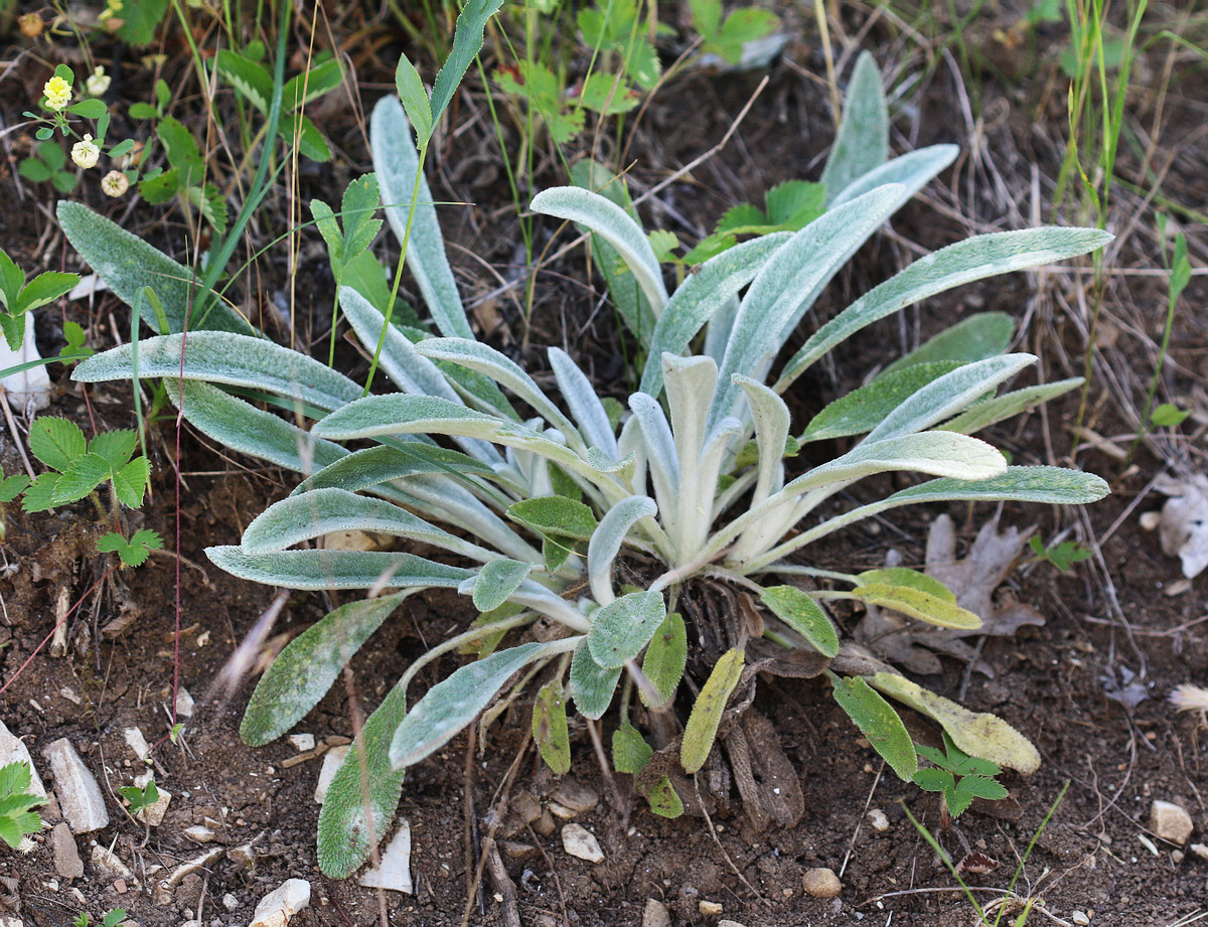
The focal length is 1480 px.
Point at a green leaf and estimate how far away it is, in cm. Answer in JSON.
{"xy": [459, 702], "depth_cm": 40.4}
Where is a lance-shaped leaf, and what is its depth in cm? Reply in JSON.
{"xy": [962, 489], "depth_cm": 43.1}
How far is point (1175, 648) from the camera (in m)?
0.497
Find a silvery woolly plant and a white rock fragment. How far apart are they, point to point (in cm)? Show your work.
Silvery woolly plant: at (611, 478), depth: about 42.8 cm
White rock fragment: at (77, 788), depth: about 40.5 cm
Offset across the image: about 17.0 cm
Depth offset = 42.8 - 40.5 = 2.3 cm
Total distance = sqrt(offset across the image^2 + depth offset^2) = sqrt(17.0^2 + 2.3^2) = 17.2 cm
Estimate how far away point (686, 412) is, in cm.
41.8
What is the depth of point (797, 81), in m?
0.592
